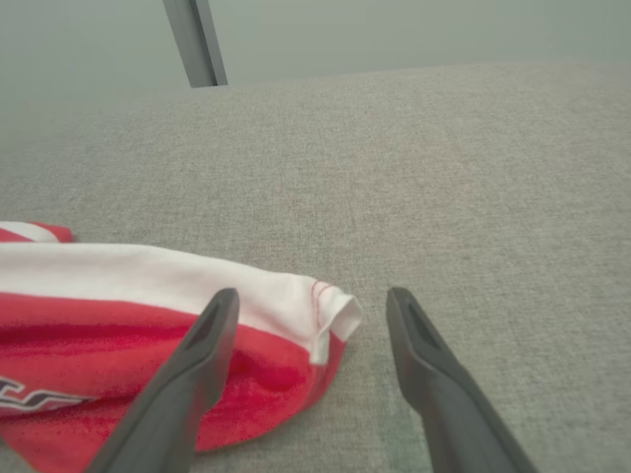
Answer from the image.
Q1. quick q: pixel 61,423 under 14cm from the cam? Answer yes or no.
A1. yes

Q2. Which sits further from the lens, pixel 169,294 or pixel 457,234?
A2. pixel 457,234

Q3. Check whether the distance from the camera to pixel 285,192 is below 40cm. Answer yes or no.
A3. yes

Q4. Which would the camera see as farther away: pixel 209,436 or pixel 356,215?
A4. pixel 356,215

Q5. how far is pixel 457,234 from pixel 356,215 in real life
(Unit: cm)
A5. about 4.6cm

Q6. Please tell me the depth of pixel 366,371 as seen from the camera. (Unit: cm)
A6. about 12.1cm

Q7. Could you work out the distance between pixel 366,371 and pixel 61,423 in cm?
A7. about 9.1cm

